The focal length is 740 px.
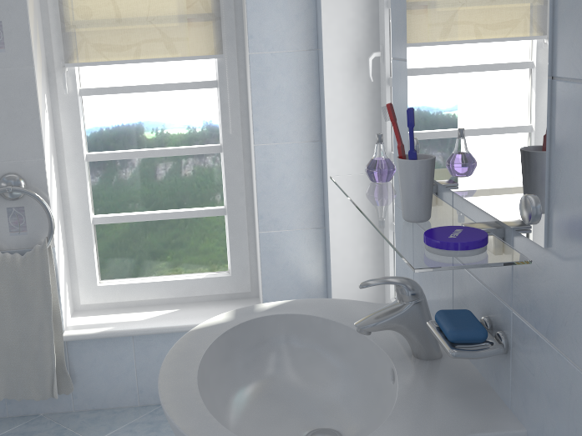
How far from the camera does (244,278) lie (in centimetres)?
303

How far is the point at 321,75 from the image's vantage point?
2631 millimetres

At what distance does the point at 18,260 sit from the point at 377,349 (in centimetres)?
172

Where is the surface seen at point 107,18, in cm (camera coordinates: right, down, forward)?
(-69, -74, 270)

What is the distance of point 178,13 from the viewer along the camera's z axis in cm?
273

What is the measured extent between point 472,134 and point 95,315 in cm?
214

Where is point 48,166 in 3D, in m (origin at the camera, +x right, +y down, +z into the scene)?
(-0.89, -0.19, 2.69)

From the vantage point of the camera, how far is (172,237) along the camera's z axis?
9.73 feet

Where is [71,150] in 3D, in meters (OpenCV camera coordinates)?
(-0.85, -0.26, 2.82)

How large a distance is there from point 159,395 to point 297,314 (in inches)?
16.1

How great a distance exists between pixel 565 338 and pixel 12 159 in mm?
2192

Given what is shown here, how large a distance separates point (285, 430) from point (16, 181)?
66.6 inches

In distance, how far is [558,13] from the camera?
86 centimetres

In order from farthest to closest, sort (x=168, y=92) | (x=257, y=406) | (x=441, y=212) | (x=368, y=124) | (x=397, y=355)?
(x=168, y=92)
(x=368, y=124)
(x=257, y=406)
(x=397, y=355)
(x=441, y=212)

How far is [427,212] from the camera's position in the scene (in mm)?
1132

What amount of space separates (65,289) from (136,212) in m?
0.40

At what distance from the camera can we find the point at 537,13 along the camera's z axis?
2.96ft

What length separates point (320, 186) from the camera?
2776mm

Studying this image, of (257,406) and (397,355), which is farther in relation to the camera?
(257,406)

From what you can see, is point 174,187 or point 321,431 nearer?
point 321,431

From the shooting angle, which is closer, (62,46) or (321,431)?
(321,431)

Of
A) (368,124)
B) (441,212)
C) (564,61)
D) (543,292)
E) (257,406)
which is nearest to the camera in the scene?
(564,61)

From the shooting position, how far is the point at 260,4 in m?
2.59
